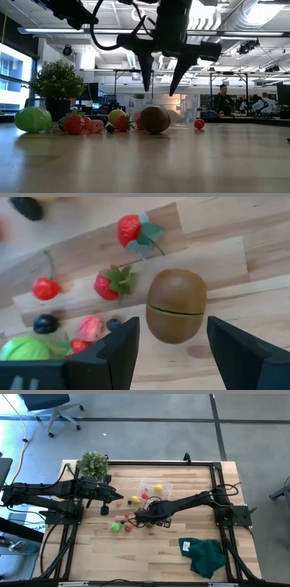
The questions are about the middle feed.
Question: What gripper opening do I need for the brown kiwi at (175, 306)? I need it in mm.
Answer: 50

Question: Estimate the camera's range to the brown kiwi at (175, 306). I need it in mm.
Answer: 135

